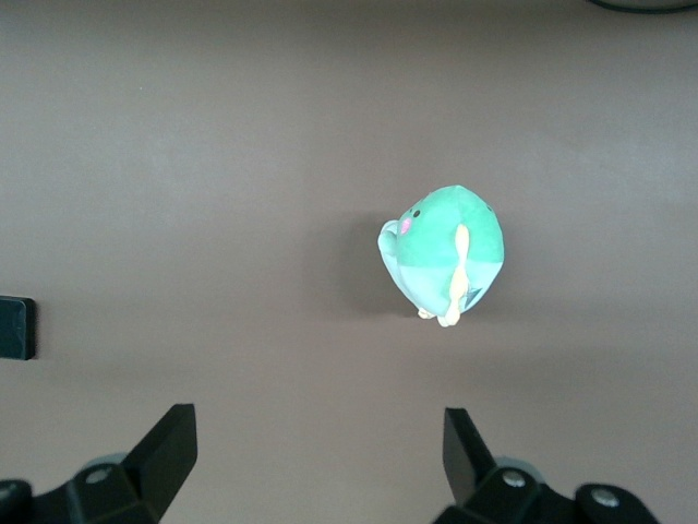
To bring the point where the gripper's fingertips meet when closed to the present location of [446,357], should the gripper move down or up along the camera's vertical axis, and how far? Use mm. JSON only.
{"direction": "down", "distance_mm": 66}

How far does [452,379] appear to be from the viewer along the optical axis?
570 millimetres

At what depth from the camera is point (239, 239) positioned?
559 millimetres

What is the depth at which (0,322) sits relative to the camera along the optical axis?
565 millimetres

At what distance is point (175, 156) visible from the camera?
55.1 cm

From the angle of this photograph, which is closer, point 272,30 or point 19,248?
point 272,30

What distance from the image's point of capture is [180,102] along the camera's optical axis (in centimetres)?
54.4

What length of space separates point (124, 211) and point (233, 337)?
22.3 cm

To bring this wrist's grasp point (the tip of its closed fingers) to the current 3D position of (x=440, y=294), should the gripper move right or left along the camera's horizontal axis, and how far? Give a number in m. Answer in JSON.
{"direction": "right", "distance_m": 0.093}

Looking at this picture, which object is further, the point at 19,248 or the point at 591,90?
the point at 19,248

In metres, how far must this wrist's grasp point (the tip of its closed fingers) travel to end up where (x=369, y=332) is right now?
0.41

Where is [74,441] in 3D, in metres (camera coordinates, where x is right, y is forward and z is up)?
(-0.393, 0.592, -0.252)

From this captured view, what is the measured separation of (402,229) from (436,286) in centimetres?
6.6

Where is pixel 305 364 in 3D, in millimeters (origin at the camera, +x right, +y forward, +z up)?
(-62, 574, -136)

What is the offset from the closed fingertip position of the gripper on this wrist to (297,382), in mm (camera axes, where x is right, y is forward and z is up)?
(-64, 412, -103)

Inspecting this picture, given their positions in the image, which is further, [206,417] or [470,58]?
[206,417]

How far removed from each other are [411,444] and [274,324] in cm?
25.1

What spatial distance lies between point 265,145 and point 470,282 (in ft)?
1.06

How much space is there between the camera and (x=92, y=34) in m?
0.54

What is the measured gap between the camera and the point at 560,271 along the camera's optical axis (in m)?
0.55

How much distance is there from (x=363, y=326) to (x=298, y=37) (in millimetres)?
383

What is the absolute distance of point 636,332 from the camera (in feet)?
1.83

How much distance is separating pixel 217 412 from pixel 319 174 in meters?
0.35

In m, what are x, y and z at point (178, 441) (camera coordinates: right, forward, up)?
(-0.056, 0.136, -0.058)

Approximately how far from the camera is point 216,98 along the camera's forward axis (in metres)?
0.54
